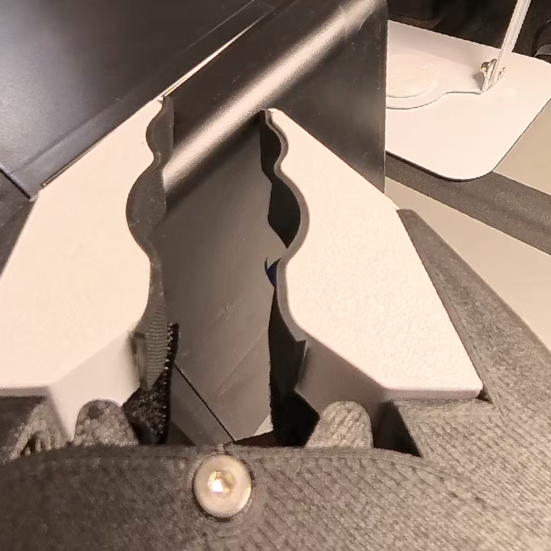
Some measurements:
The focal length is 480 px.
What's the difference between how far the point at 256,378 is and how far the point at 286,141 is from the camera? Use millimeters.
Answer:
144
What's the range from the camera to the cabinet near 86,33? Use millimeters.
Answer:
176
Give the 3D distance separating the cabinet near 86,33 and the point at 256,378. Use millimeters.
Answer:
182
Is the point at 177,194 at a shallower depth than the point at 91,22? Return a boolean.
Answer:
true
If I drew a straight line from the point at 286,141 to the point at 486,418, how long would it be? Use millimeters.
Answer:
71
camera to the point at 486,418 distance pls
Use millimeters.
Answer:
71
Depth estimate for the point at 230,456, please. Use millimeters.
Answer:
59
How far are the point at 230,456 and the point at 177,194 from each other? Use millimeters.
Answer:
91
